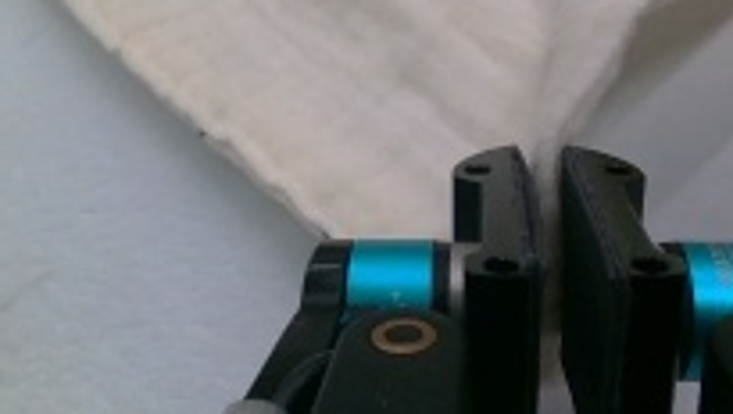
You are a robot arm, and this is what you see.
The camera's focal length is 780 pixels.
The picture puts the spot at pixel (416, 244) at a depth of 8.3 cm.
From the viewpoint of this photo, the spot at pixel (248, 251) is 14.5 cm away.
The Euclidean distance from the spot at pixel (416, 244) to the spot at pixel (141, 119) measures 10.0 cm.
